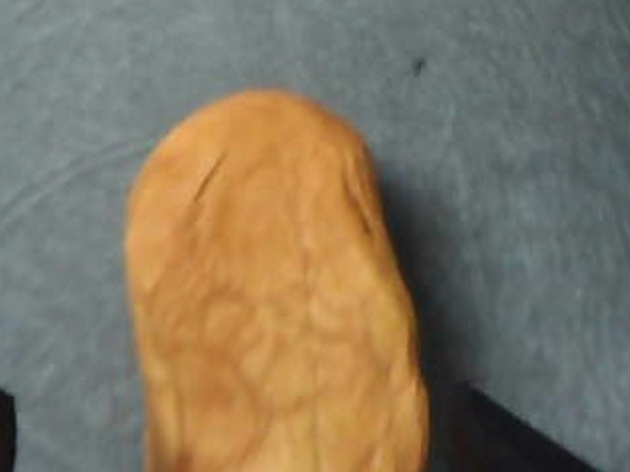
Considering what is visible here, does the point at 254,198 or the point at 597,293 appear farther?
the point at 597,293

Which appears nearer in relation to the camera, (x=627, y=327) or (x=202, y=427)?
(x=202, y=427)

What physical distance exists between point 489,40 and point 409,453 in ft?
0.335

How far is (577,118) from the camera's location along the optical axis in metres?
0.201

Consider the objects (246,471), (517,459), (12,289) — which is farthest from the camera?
(12,289)

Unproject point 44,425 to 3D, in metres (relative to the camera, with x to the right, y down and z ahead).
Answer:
(-0.055, 0.039, 0.182)

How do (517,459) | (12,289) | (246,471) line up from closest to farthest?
(517,459)
(246,471)
(12,289)

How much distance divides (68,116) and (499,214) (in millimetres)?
97

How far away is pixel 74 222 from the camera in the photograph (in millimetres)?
192

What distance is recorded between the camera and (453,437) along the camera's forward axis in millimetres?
120

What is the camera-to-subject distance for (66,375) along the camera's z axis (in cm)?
18.5

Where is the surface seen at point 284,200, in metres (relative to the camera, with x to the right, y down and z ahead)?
(-0.005, -0.006, 0.150)

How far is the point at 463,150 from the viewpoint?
0.199 metres

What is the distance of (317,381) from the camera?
0.467ft

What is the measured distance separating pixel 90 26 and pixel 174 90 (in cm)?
2.5

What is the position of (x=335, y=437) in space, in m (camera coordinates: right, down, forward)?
(0.003, 0.031, 0.140)

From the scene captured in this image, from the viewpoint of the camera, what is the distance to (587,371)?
0.189 metres

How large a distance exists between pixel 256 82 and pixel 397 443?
9.2cm

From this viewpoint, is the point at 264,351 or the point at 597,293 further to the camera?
the point at 597,293

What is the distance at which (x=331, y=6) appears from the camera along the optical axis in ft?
0.675

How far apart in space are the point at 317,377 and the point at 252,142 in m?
0.041

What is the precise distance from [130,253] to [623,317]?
103 mm

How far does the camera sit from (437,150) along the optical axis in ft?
0.653
